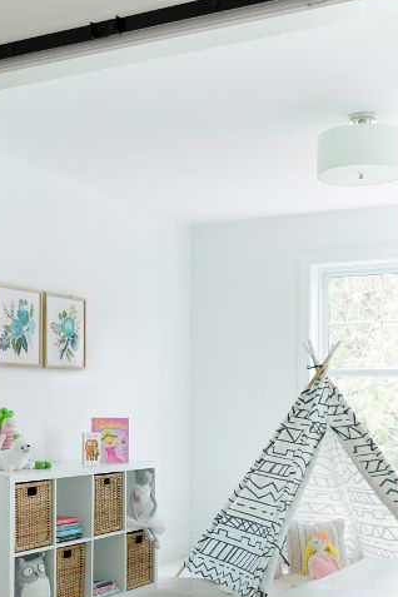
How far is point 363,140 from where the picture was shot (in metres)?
4.58

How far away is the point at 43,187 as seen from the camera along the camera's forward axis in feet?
18.8

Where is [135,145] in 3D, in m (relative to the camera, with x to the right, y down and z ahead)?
(-0.35, -0.82, 5.26)

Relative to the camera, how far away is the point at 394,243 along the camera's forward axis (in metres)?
6.72

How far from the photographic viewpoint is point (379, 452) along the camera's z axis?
4111 millimetres

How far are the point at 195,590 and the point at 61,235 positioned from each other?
237cm

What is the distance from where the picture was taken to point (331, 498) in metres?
4.32

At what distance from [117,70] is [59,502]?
252 cm

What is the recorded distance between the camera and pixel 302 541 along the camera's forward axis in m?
5.51

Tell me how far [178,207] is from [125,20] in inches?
165

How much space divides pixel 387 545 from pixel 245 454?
2.90 m

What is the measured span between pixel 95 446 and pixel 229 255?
2.21 metres

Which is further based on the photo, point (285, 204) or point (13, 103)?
point (285, 204)

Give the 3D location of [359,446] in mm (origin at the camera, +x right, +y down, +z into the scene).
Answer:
(689, 635, 4084)

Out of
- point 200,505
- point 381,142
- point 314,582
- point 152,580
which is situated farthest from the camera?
point 200,505

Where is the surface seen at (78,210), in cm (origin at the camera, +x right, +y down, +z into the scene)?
(-77, -55, 608)

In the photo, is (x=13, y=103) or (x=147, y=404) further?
(x=147, y=404)

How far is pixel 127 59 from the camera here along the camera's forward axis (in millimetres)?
2764

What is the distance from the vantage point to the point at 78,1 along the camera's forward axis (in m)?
2.72

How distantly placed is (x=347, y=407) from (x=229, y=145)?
1.73m

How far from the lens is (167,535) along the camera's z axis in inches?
273

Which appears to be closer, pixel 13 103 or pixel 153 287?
pixel 13 103

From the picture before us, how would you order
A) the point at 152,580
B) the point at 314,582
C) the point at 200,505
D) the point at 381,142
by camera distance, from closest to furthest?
the point at 314,582, the point at 381,142, the point at 152,580, the point at 200,505
